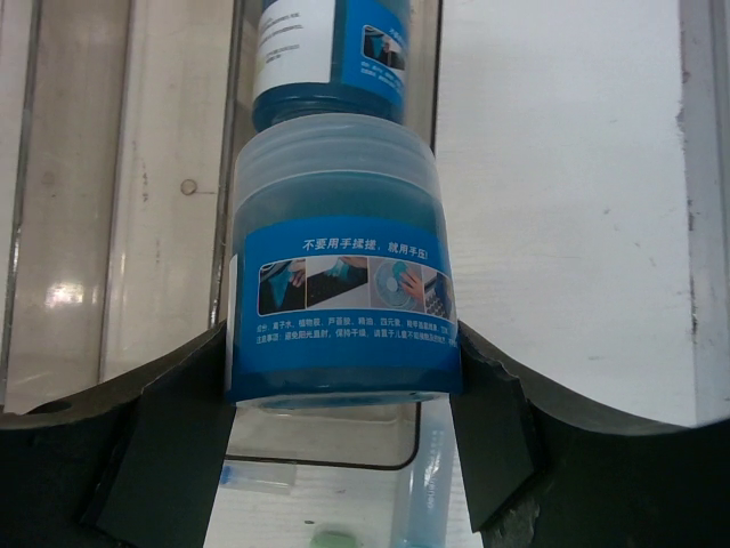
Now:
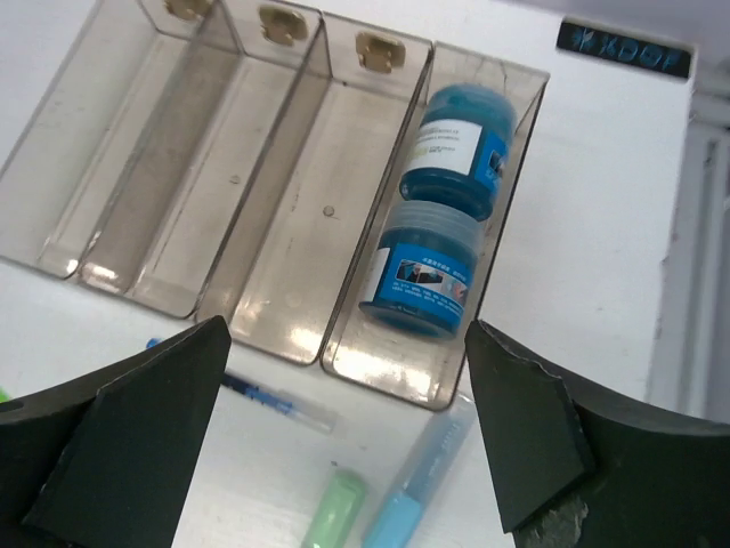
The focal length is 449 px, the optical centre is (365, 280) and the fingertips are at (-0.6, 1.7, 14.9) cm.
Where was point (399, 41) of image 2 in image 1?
out of view
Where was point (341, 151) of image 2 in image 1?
[181, 89]
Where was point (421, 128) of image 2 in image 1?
[258, 26]
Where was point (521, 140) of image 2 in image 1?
[430, 2]
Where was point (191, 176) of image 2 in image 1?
out of view
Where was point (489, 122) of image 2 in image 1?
out of view
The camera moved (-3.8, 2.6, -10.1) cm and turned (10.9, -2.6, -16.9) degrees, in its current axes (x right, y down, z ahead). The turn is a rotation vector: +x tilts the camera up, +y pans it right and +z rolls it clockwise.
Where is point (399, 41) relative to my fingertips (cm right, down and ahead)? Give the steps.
In image 1: out of view, so can't triangulate
Estimated depth ≈ 31.7 cm
Right of the camera ≈ 2.5 cm
Down from the camera ≈ -17.1 cm
Offset = (right, down, depth) - fingertips = (2.5, -17.1, 31.7) - (-0.6, 1.7, 14.9) = (3.1, -18.8, 16.8) cm
Between the fingers? no
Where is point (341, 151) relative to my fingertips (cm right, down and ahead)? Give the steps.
In image 1: (181, 89)
Lens distortion: small
Corrected for the turn = (181, 89) rotated by (-10.9, 2.6, 16.9) degrees = (262, 147)
Parallax in x = 262 - 341 = -79 px
Pixels from centre = 262 - 365 = -103 px
Depth = (focal length · move right - pixels from centre · move ahead) / parallax = (449 · (-3.8) - (-103) · (-10.1)) / (-79) = (-1706.2 - 1040.3) / (-79) = -2746.5 / (-79) = 34.8 cm
Right of the camera = (x - centre x) · depth / focal length = (341 - 365) · 34.8 / 449 = -1.9 cm
Down from the camera = (y - centre y) · depth / focal length = (151 - 280) · 34.8 / 449 = -10.0 cm
Offset = (right, down, depth) - fingertips = (-1.9, -10.0, 34.8) - (-0.6, 1.7, 14.9) = (-1.3, -11.7, 19.9) cm
Between the fingers? no
